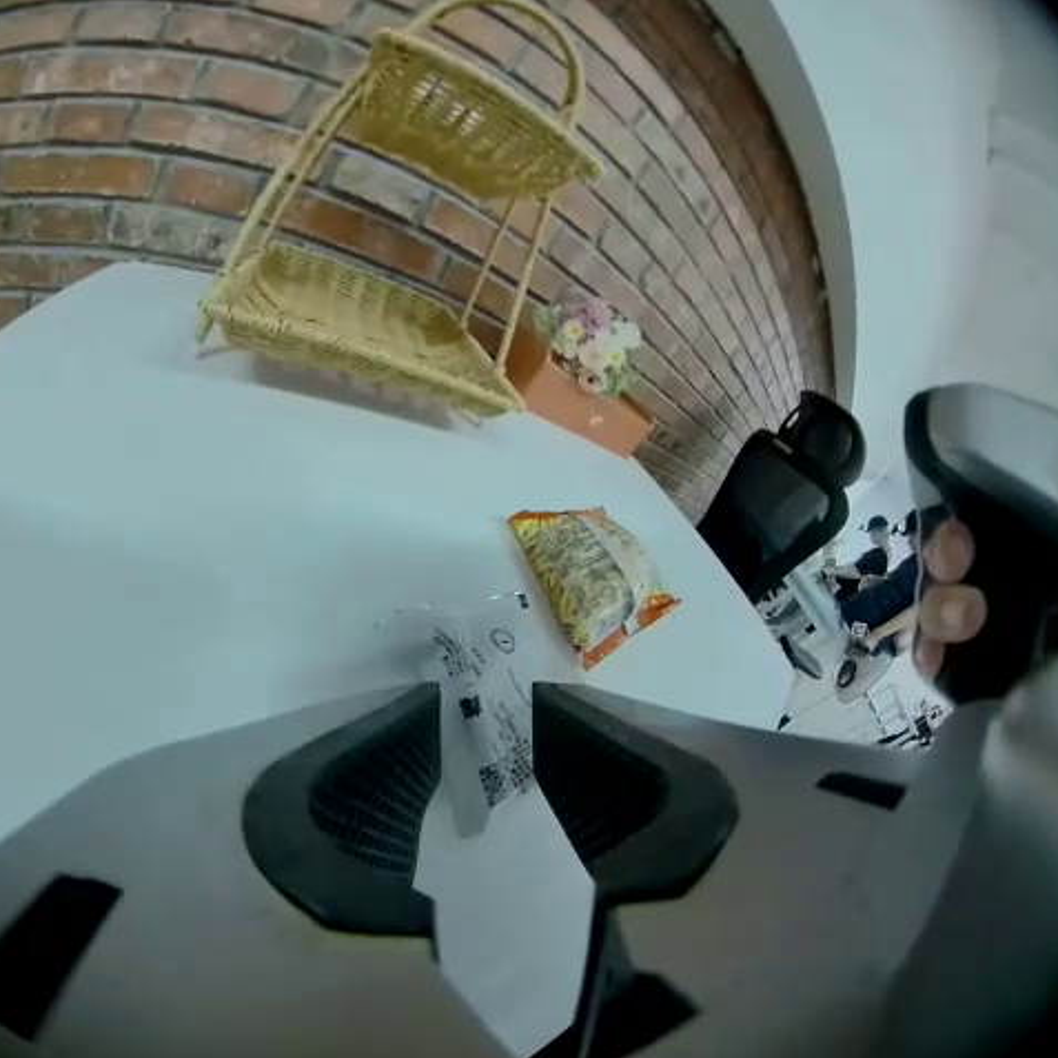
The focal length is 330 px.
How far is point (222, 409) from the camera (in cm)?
15.9
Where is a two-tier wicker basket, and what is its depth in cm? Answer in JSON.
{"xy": [378, 316], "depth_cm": 33.3}
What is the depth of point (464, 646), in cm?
14.0
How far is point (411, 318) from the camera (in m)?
0.36
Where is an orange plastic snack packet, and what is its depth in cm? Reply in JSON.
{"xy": [599, 580], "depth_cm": 17.8}
